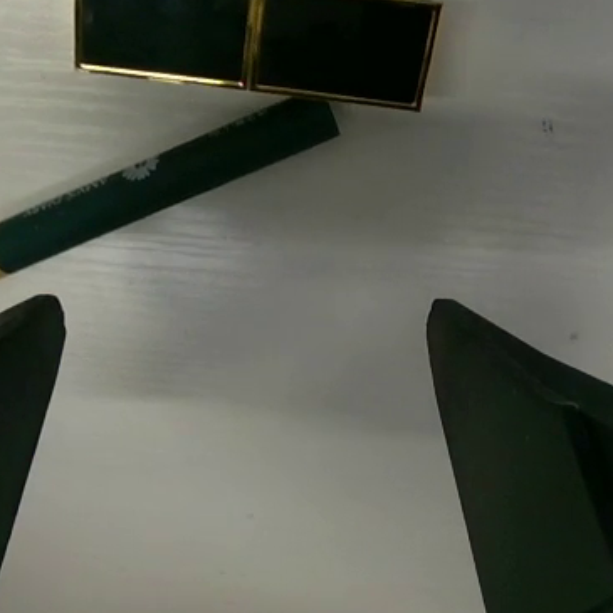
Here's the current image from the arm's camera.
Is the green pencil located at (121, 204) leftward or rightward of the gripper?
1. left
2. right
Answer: 1. left
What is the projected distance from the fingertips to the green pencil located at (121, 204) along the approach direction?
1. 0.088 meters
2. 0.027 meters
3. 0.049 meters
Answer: 2. 0.027 meters
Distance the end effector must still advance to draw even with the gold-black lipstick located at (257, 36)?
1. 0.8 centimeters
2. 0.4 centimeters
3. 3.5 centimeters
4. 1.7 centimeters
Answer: 3. 3.5 centimeters
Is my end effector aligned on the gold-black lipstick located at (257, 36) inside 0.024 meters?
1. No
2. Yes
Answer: 1. No
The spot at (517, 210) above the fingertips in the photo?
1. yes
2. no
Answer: 1. yes
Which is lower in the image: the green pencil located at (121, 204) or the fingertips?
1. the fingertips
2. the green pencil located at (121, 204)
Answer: 1. the fingertips
